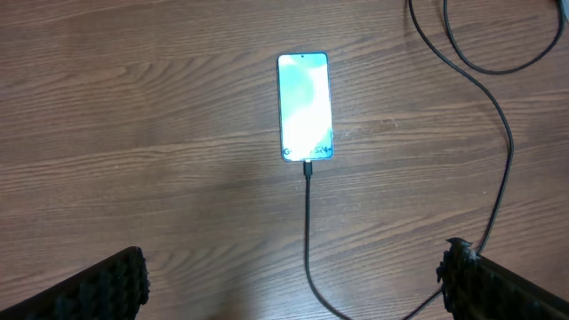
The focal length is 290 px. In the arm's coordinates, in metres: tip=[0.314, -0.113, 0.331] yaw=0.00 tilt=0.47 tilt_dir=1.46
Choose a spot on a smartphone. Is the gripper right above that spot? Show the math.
Smartphone: pixel (305, 101)
Going straight down, the gripper lands at: (271, 186)
Offset right in the picture ≈ 0.049 m
Offset up in the picture ≈ 0.125 m
Picture right, in the arm's axes = (cos(yaw), sin(yaw)) = (cos(0.00), sin(0.00)) = (1.000, 0.000)
Picture up, in the arm's axes = (-sin(yaw), cos(yaw)) = (0.000, 1.000)
Move = offset right * picture right + offset up * picture up = 0.049 * (1.000, 0.000) + 0.125 * (0.000, 1.000) = (0.049, 0.125) m
New position = tip + move = (0.314, -0.113) + (0.049, 0.125) = (0.363, 0.012) m
Distance to move = sqrt(0.049^2 + 0.125^2) = 0.134 m
Lined up (within 0.02 m)? 0.134 >= 0.02, so no
